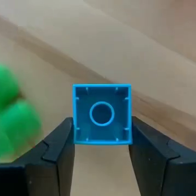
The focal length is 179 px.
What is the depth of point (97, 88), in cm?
9.6
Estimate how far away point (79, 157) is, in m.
0.14
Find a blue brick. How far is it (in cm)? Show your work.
Pixel: (101, 114)
Opposite edges: (102, 84), (102, 144)
Size in the image = 144 - 84 = 60 px
Physical size: about 3.1 cm
Depth = focal length * physical size / size in the image = 179 * 3.1 / 60 = 9.2 cm
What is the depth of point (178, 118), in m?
0.14
